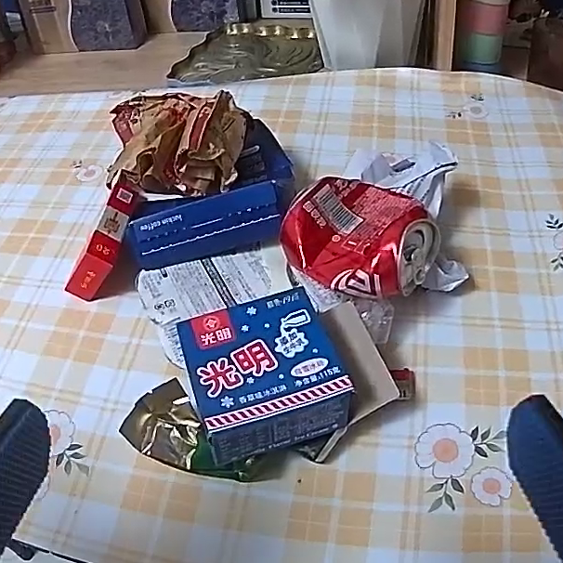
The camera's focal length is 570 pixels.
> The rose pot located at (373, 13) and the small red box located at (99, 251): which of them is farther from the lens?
the rose pot
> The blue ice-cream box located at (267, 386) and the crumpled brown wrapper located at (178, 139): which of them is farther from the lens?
the crumpled brown wrapper
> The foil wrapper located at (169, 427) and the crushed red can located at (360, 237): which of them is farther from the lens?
the crushed red can
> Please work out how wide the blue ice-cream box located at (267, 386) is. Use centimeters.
8.6 cm
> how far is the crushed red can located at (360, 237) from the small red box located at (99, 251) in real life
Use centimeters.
19.5 cm
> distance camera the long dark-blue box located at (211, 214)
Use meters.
0.422 m
